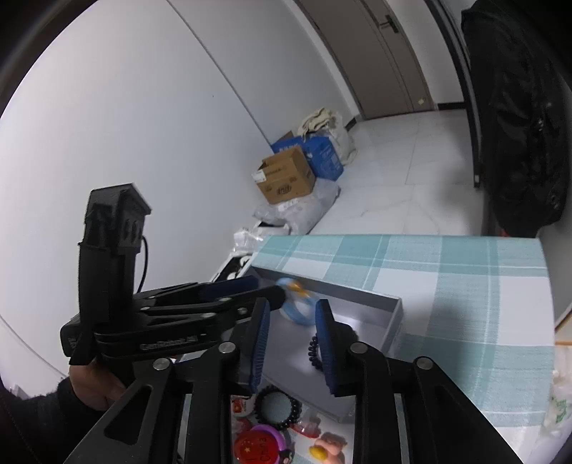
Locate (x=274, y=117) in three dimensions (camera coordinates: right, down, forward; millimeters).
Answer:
(-119, -881, 1297)

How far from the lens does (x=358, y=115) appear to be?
208.6 centimetres

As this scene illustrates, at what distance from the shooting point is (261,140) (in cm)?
123.2

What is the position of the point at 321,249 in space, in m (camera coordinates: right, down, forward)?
(0.044, 0.002, 0.324)

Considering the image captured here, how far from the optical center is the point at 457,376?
11.9cm

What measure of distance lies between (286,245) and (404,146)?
1.403 m

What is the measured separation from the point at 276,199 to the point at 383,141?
3.449 ft

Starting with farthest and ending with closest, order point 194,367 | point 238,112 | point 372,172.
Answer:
1. point 372,172
2. point 238,112
3. point 194,367

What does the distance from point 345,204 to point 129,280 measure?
3.659 ft

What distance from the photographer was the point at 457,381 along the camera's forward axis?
116mm

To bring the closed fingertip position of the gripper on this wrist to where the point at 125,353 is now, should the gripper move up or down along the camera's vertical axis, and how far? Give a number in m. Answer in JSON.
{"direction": "down", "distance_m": 0.022}

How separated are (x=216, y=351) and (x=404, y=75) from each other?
8.089 feet

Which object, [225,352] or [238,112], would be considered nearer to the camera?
[225,352]

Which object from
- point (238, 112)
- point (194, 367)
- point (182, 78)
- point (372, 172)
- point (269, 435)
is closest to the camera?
point (194, 367)

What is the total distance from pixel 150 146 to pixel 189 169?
0.785ft

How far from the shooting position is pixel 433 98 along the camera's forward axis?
1446 millimetres

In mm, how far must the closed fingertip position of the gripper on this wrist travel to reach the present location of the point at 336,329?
42

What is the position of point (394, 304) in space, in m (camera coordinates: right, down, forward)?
(0.077, 0.044, 0.151)

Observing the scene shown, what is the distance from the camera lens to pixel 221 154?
1.050 metres

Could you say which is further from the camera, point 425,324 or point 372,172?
point 372,172

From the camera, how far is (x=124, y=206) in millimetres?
109

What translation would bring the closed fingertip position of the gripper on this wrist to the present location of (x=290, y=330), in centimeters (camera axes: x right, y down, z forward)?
(-0.3, 5.9, 11.2)

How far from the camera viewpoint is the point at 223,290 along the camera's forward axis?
0.201 meters

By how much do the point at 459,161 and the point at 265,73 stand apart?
1.377 m

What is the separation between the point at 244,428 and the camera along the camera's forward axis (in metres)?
0.163

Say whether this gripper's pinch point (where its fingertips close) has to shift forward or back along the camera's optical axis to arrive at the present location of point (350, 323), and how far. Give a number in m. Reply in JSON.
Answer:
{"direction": "forward", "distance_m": 0.083}

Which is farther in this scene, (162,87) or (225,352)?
(162,87)
